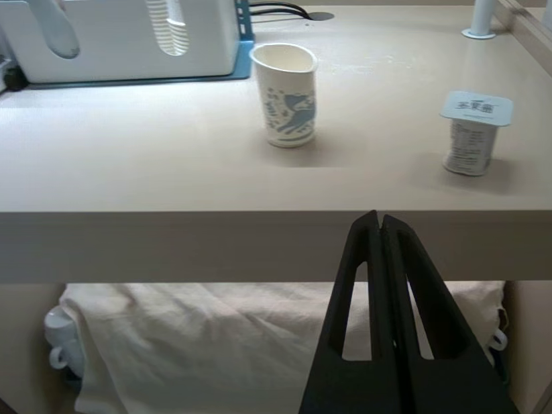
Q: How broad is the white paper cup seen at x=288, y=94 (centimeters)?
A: 5.9
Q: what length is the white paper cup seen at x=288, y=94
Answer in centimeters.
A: 10.8
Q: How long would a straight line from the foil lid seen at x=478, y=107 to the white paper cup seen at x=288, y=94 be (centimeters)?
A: 18.0
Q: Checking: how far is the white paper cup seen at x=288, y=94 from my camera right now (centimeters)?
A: 42.2
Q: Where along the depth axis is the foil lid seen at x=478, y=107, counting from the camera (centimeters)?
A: 40.3
